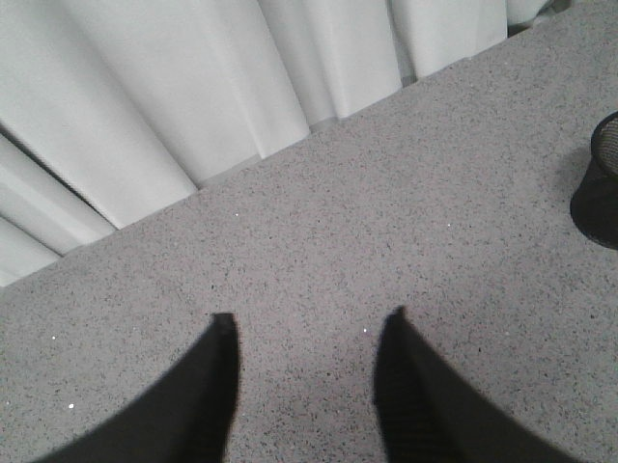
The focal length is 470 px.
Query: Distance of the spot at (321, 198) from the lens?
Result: 0.538 m
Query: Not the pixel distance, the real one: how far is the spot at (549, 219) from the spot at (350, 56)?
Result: 0.265 m
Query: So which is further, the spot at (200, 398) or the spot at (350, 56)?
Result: the spot at (350, 56)
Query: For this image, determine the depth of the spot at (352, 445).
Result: 0.396 m
